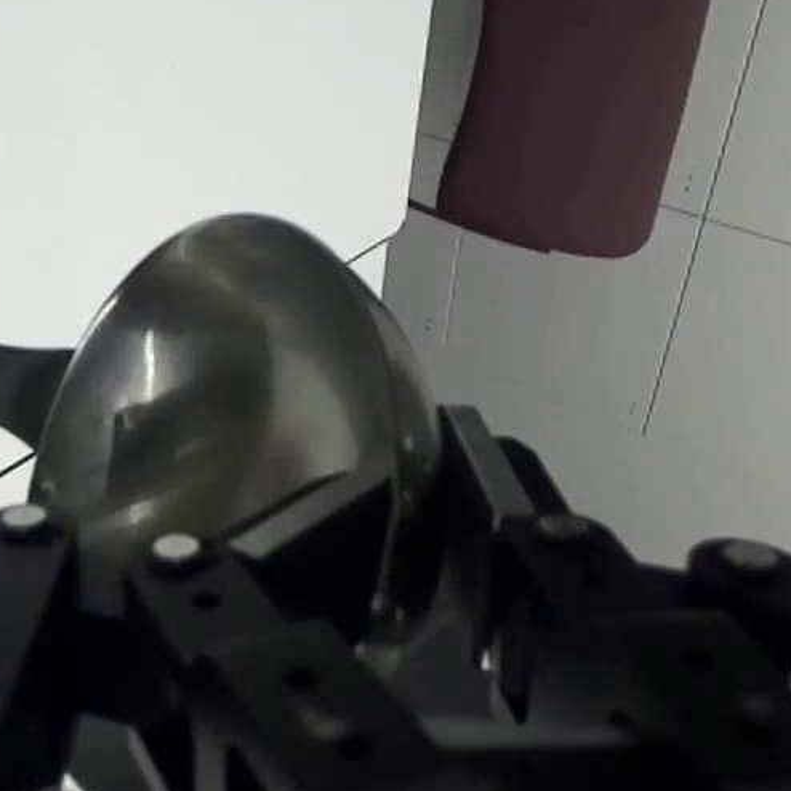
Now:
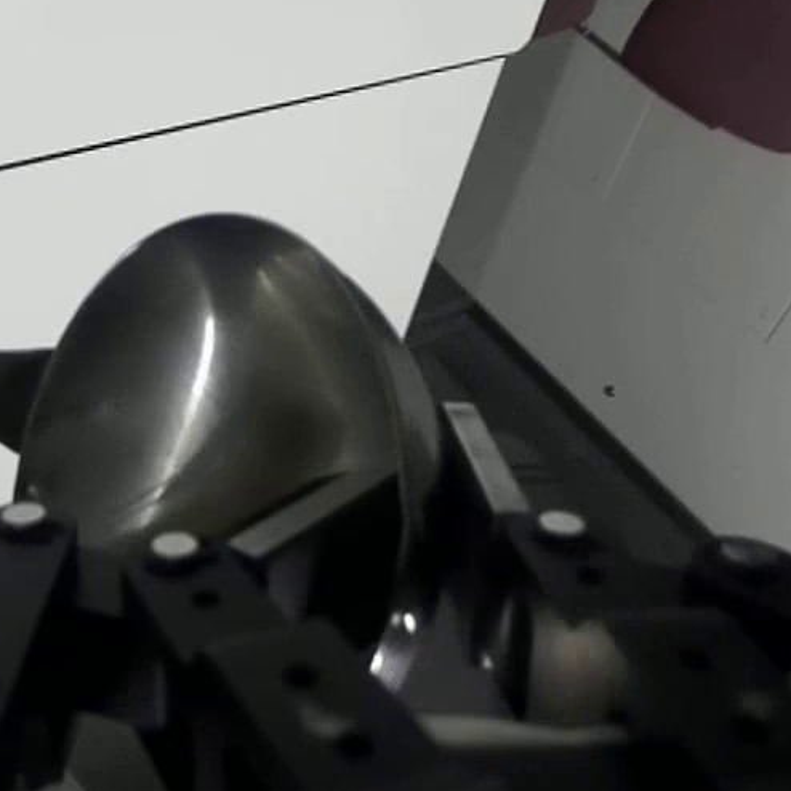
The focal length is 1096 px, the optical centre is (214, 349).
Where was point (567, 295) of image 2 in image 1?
hidden
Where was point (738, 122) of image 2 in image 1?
[570, 240]
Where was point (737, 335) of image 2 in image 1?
[615, 435]
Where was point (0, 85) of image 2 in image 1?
out of view
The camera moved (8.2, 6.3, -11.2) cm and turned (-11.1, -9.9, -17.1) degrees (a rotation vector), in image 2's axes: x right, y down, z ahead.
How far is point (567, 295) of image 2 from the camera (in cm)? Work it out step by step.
In image 1: hidden, so can't triangulate
Estimated depth: about 206.1 cm
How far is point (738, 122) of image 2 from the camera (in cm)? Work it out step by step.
In image 1: (570, 240)
Lens distortion: small
Without the rotation = (570, 240) rotated by (11.1, 9.9, 17.1) degrees = (859, 158)
Disparity in x = 859 - 738 = 121 px
Pixels from centre = 859 - 214 = 645 px
Depth = (focal length * move right - pixels from centre * move ahead) / disparity = (1096 * 8.2 - 645 * (-11.2)) / 121 = (8987.2 - (-7224)) / 121 = 16211.2 / 121 = 134.0 cm
